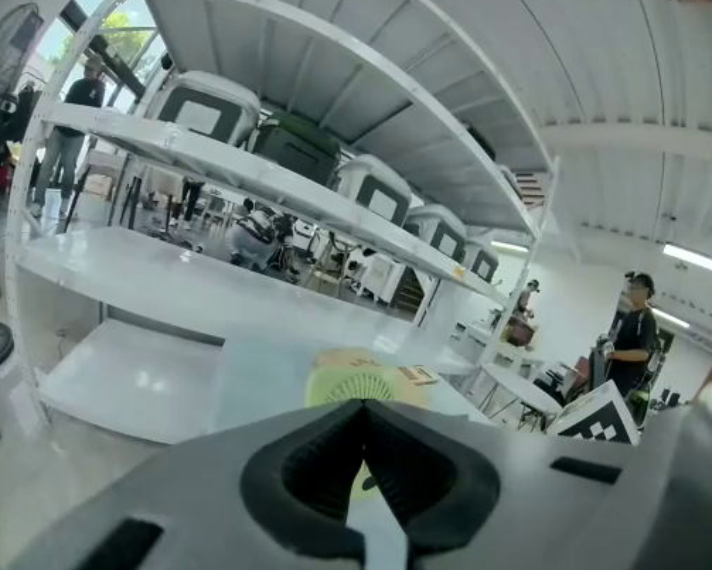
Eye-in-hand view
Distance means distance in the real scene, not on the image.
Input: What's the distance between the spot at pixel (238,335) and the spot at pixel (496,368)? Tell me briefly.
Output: Approximately 124.1 cm.
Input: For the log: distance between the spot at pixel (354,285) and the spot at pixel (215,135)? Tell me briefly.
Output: 365.2 cm or so.
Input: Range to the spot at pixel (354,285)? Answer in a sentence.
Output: It's roughly 408.2 cm from the lens.
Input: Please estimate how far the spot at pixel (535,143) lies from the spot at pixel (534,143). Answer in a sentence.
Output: My estimate is 0.9 cm.
